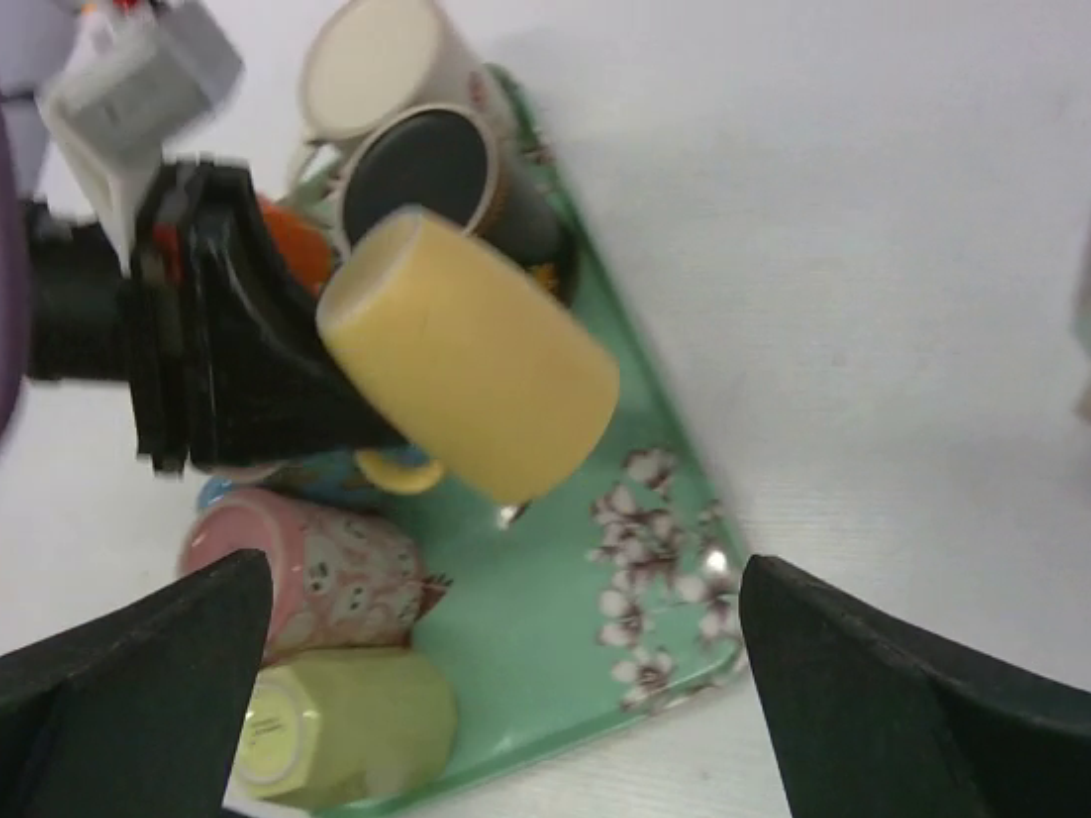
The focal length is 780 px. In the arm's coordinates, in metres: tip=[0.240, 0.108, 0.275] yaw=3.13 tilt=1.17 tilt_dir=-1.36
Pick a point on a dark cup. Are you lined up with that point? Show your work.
Dark cup: at (438, 159)
Going straight down, the gripper lands at: (760, 632)
Gap right in the picture: about -0.124 m
Gap up in the picture: about 0.234 m
Picture right, in the arm's axes = (cos(yaw), sin(yaw)) = (cos(3.13), sin(3.13)) = (-1.000, 0.012)
Picture up, in the arm's axes = (-sin(yaw), cos(yaw)) = (-0.012, -1.000)
Move = gap right * picture right + gap up * picture up = -0.124 * (-1.000, 0.012) + 0.234 * (-0.012, -1.000) = (0.121, -0.235) m
Target = tip + move = (0.240, 0.108) + (0.121, -0.235) = (0.361, -0.127) m
Length of the move = sqrt(0.121^2 + (-0.235)^2) = 0.264 m
Lined up (within 0.02 m)? 0.264 >= 0.02, so no
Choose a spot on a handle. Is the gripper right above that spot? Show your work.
Handle: at (395, 476)
Going straight down, the gripper lands at: (760, 632)
Gap right in the picture: about -0.126 m
Gap up in the picture: about 0.063 m
Picture right, in the arm's axes = (cos(yaw), sin(yaw)) = (cos(3.13), sin(3.13)) = (-1.000, 0.012)
Picture up, in the arm's axes = (-sin(yaw), cos(yaw)) = (-0.012, -1.000)
Move = gap right * picture right + gap up * picture up = -0.126 * (-1.000, 0.012) + 0.063 * (-0.012, -1.000) = (0.125, -0.065) m
Target = tip + move = (0.240, 0.108) + (0.125, -0.065) = (0.365, 0.043) m
Length of the move = sqrt(0.125^2 + (-0.065)^2) = 0.141 m
Lined up (within 0.02 m)? 0.141 >= 0.02, so no
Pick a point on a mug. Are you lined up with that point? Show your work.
Mug: at (460, 351)
Going straight down, the gripper lands at: (760, 632)
Gap right in the picture: about -0.067 m
Gap up in the picture: about 0.092 m
Picture right, in the arm's axes = (cos(yaw), sin(yaw)) = (cos(3.13), sin(3.13)) = (-1.000, 0.012)
Picture up, in the arm's axes = (-sin(yaw), cos(yaw)) = (-0.012, -1.000)
Move = gap right * picture right + gap up * picture up = -0.067 * (-1.000, 0.012) + 0.092 * (-0.012, -1.000) = (0.066, -0.093) m
Target = tip + move = (0.240, 0.108) + (0.066, -0.093) = (0.306, 0.015) m
Length of the move = sqrt(0.066^2 + (-0.093)^2) = 0.114 m
Lined up (within 0.02 m)? 0.114 >= 0.02, so no
